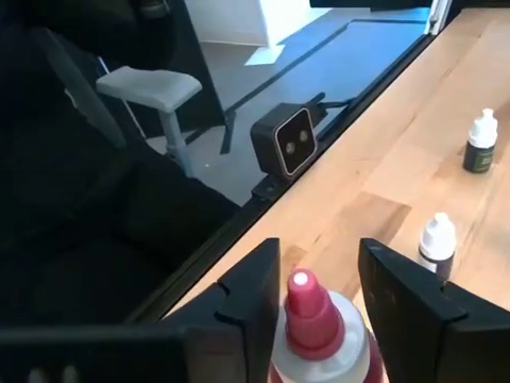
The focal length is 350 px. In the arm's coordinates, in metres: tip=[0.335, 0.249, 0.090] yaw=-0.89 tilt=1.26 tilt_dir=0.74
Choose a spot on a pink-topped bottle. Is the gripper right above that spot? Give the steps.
Pink-topped bottle: pixel (304, 315)
Going straight down, the gripper lands: below the image
Error right in the image ≈ -0.005 m
Error up in the image ≈ -0.027 m, after correcting for the viewing angle (in raw pixels, the point is above the landing spot)
Image right, in the arm's axes = (cos(yaw), sin(yaw)) = (cos(-0.89), sin(-0.89)) = (0.629, -0.777)
Image up, in the arm's axes = (-sin(yaw), cos(yaw)) = (0.777, 0.629)
Move = error right × image right + error up × image up = -0.005 × (0.629, -0.777) + (-0.027) × (0.777, 0.629) = (-0.024, -0.013) m
Target = tip + move = (0.335, 0.249) + (-0.024, -0.013) = (0.311, 0.236) m
Length of the move = √((-0.024)² + (-0.013)²) = 0.027 m
Lined up (within 0.02 m)? 0.027 ≥ 0.02, so no
